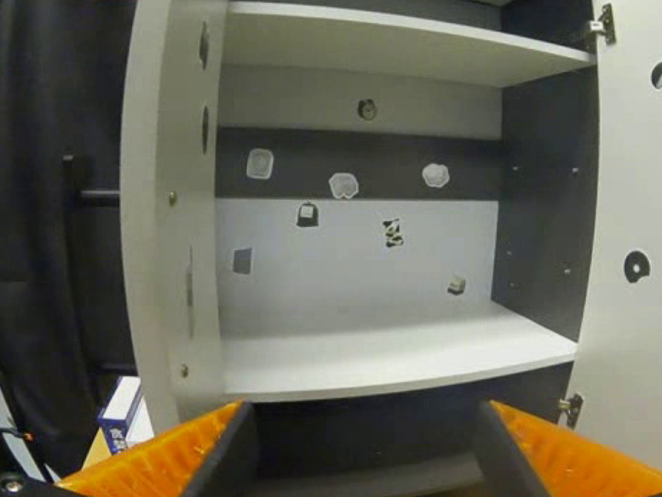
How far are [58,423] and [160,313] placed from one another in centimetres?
83.5

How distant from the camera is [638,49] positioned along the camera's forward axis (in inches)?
15.35

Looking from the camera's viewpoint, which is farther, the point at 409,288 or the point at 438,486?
the point at 409,288

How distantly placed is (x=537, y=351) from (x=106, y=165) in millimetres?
735

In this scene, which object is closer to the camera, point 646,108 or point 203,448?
point 203,448

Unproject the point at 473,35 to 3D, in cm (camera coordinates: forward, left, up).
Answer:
(44.6, -15.7, 27.1)

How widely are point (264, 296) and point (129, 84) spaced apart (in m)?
0.568

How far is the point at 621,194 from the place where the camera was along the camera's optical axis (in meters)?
0.455

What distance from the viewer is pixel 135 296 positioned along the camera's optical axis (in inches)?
6.95

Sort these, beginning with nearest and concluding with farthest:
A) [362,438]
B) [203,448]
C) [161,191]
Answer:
1. [203,448]
2. [161,191]
3. [362,438]

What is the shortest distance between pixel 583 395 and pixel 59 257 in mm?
856

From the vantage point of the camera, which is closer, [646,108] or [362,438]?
[646,108]

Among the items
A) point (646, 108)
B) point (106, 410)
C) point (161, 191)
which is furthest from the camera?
point (106, 410)

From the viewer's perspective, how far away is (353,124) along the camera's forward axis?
0.675 m

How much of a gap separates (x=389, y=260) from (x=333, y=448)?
34.7 cm

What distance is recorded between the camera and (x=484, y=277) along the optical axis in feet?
2.587

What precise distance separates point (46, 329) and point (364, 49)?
0.753m

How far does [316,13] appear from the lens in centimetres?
40.8

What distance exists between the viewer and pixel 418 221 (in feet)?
2.403

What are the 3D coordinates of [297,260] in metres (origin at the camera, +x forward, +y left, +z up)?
(0.700, 0.051, -0.022)

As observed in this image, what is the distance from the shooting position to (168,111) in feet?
0.594

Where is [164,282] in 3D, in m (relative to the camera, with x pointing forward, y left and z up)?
(0.187, 0.071, -0.017)

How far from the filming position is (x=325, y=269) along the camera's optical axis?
0.713m
